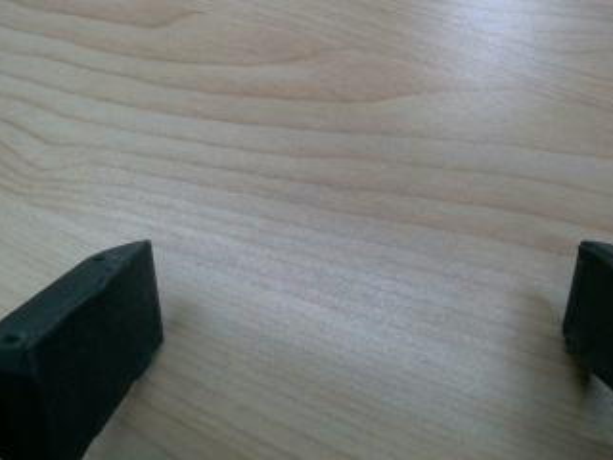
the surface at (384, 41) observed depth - 5.5in
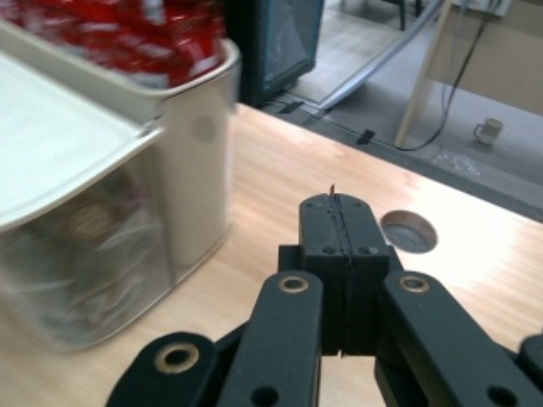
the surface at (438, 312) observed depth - 2.4in
